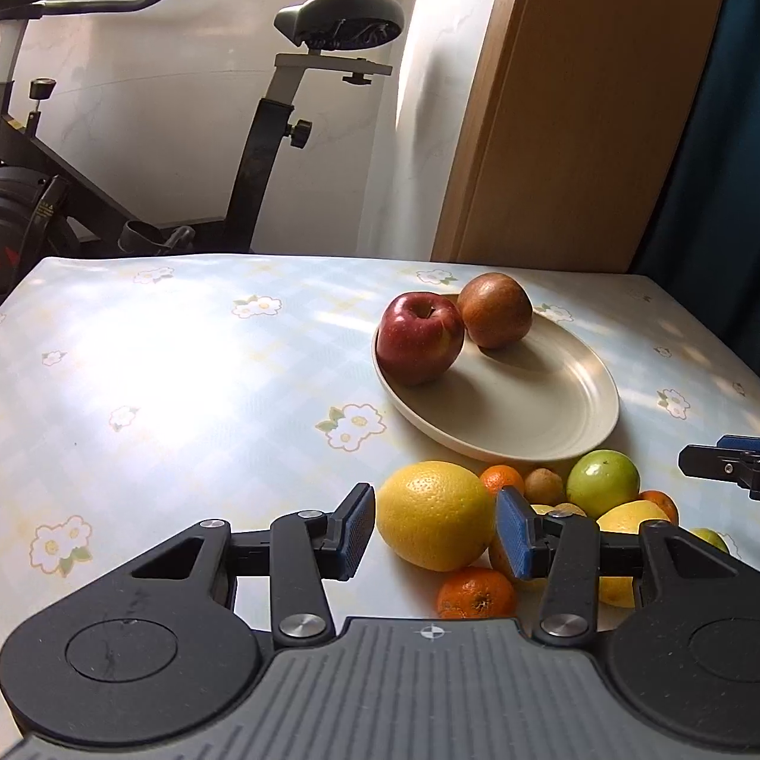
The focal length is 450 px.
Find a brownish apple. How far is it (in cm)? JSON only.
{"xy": [496, 311], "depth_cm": 36.2}
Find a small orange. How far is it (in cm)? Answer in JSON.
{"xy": [476, 592], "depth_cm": 20.4}
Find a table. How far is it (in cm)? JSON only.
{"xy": [144, 368], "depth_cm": 31.3}
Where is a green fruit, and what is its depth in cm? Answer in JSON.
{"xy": [603, 482], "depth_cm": 26.5}
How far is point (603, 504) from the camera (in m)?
0.264
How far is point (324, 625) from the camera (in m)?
0.063
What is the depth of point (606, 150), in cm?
50.6
